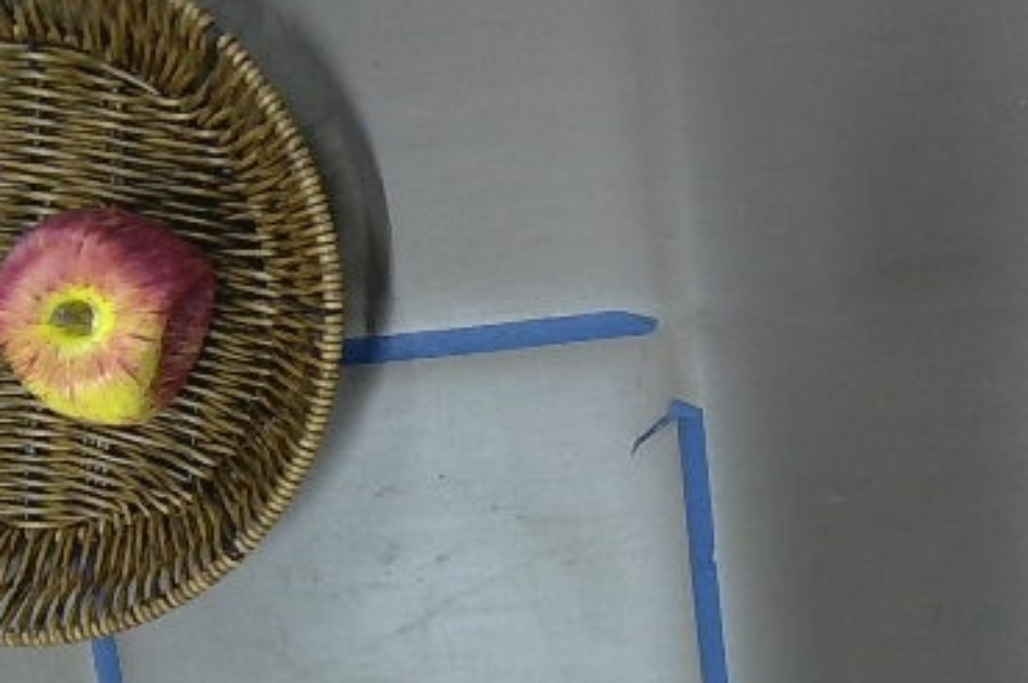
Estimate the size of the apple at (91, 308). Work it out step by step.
Actual span ≈ 6.7 cm
Opposite edges: (1, 264), (195, 360)
Span in pixels = √((195 − 1)² + (360 − 264)²) = 216 px
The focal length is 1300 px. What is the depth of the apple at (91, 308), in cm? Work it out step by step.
Depth = focal length × actual span / span in pixels = 1300 × 6.7 / 216 = 40.3 cm
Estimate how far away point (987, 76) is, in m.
0.45
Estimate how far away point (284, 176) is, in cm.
44.4
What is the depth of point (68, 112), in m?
0.47
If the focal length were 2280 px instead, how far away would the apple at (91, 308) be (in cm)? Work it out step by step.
Depth = focal length × actual span / span in pixels = 2280 × 6.7 / 216 = 70.7 cm
